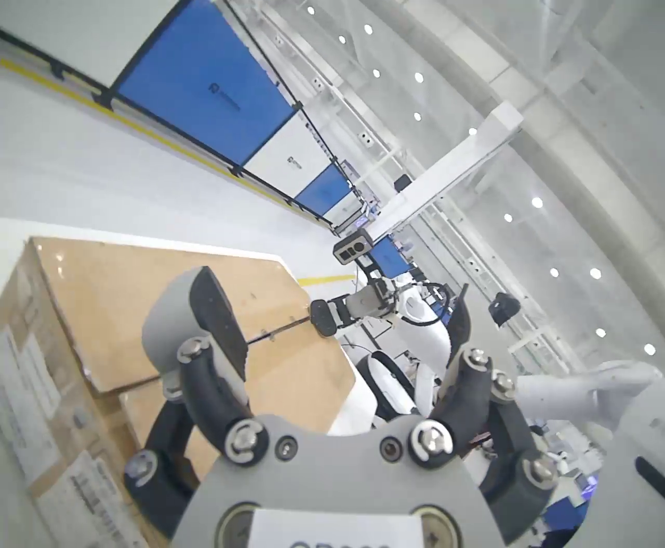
What is the depth value of the spot at pixel (381, 17)? (in metres)
4.18 m
How far is the spot at pixel (474, 64) to the spot at pixel (358, 90)? (in metres)
2.71 m
Would you say the spot at pixel (253, 207) lies more than 2 m from where the camera is?
yep
The spot at pixel (218, 35) is how far from the camera? (in metres)
1.74 m
The spot at pixel (358, 90) is less than 9 m from camera, true?
yep
